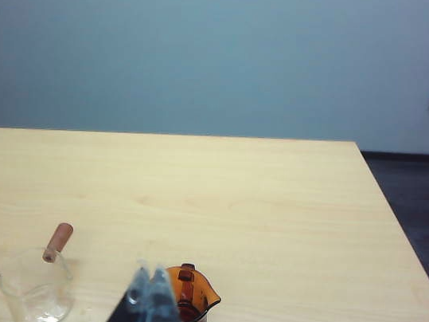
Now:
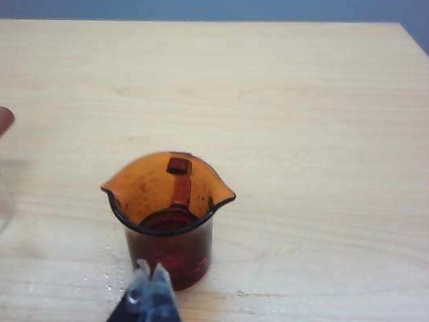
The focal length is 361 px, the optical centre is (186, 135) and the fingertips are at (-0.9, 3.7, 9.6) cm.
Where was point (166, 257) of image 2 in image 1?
out of view
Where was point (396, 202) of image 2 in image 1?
[332, 299]
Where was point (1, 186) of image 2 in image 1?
[63, 281]
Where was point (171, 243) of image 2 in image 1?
out of view
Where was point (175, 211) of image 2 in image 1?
[182, 304]
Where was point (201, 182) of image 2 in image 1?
[200, 287]
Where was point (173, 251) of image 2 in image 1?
out of view
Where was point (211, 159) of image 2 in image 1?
[208, 261]
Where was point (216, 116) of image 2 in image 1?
[212, 225]
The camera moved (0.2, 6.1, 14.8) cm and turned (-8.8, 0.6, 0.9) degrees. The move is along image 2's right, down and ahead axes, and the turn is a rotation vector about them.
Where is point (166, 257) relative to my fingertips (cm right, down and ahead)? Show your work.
Match in image 1: out of view, so can't triangulate
Estimated depth ~ 18.5 cm
Right of the camera = (x - centre x) * depth / focal length = (166 - 186) * 18.5 / 361 = -1.0 cm
Down from the camera = (y - centre y) * depth / focal length = (257 - 135) * 18.5 / 361 = 6.3 cm
From the fingertips = (right, down, depth) - fingertips = (-1.0, 6.3, 18.5) - (-0.9, 3.7, 9.6) = (-0.1, 2.6, 8.9) cm
Would the fingertips close on that exact spot? no
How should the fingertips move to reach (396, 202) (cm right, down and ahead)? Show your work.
Match in image 1: (332, 299)
Lens distortion: small
With the camera's turn undone = (332, 299) rotated by (8.8, -0.6, -0.9) degrees = (322, 233)
Shift in x = 322 - 396 = -74 px
Pixels from centre = 322 - 186 = 136 px
Depth = (focal length * move right - pixels from centre * move ahead) / shift = (361 * 0.2 - 136 * 14.8) / (-74) = (72.2 - 2012.8) / (-74) = -1940.6 / (-74) = 26.2 cm
Right of the camera = (x - centre x) * depth / focal length = (396 - 186) * 26.2 / 361 = 15.2 cm
Down from the camera = (y - centre y) * depth / focal length = (202 - 135) * 26.2 / 361 = 4.9 cm
From the fingertips = (right, down, depth) - fingertips = (15.2, 4.9, 26.2) - (-0.9, 3.7, 9.6) = (16.1, 1.2, 16.6) cm
Would the fingertips close on that exact spot? no
